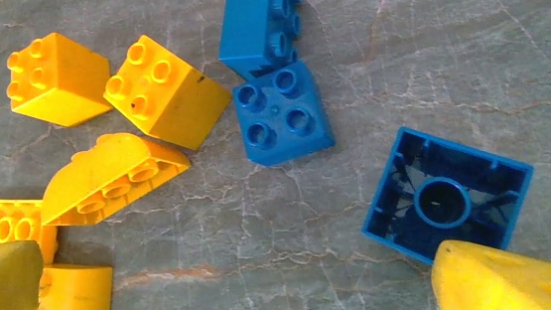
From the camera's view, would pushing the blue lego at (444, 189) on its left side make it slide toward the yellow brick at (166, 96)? no
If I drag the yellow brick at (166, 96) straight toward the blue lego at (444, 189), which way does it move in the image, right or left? right
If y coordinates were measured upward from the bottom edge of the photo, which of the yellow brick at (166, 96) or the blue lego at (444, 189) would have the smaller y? the blue lego
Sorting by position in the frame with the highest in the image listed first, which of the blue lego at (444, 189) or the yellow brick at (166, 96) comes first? the yellow brick
